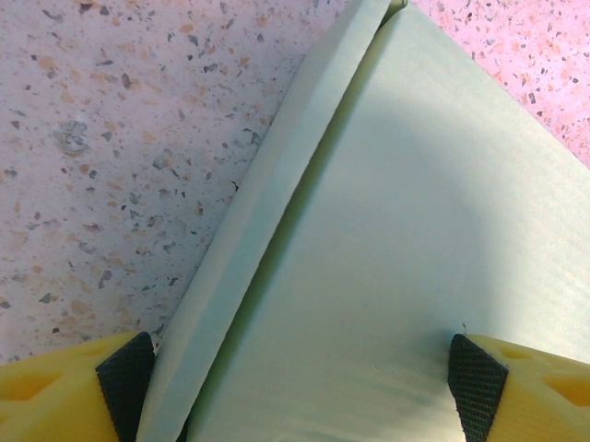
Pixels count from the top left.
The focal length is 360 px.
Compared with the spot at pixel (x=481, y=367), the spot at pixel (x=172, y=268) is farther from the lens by 24 mm.
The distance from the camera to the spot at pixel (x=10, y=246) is 86 mm.
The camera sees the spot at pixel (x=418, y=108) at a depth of 82 mm.
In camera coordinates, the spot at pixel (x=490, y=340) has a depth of 83 mm.
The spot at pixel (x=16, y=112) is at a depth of 84 mm.
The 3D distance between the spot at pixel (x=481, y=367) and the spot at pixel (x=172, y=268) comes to 80 mm.
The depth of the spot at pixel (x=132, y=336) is 86 mm.
